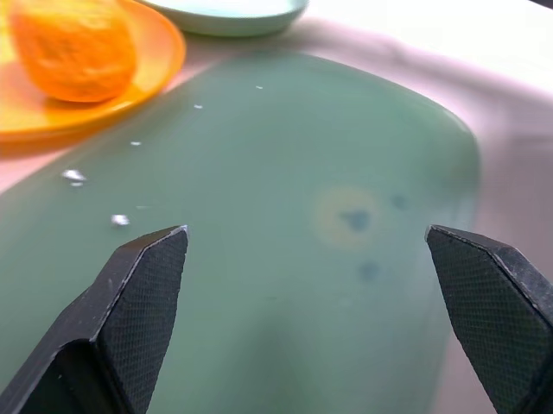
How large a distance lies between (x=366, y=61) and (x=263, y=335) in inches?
10.62

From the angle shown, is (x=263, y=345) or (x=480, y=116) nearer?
(x=263, y=345)

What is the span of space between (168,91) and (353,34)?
0.689ft

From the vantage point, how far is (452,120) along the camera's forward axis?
0.262 m

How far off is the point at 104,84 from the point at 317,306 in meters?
0.178

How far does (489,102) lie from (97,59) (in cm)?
30.1

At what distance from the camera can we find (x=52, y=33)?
18.1 centimetres

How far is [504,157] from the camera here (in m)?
0.240

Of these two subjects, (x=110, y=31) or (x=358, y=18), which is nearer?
(x=110, y=31)

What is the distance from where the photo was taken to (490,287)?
0.072 m

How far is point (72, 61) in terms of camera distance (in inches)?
7.50

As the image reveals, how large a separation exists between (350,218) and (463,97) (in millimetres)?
189

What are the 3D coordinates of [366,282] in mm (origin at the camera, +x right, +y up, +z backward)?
(42, -35, -160)

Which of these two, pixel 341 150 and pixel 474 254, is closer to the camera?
pixel 474 254

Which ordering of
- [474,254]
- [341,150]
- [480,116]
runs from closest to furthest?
1. [474,254]
2. [341,150]
3. [480,116]

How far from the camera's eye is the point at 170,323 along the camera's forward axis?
0.277 feet

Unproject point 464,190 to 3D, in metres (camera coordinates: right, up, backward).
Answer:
(0.117, 0.011, -0.212)

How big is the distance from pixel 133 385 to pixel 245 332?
7.3cm

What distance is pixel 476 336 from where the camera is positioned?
7.7 centimetres

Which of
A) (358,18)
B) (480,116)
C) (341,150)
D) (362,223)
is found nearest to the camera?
(362,223)

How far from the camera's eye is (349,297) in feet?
0.504

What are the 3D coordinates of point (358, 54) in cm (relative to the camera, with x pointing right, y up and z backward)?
(7.6, 14.4, -31.7)

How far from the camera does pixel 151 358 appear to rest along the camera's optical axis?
0.073m
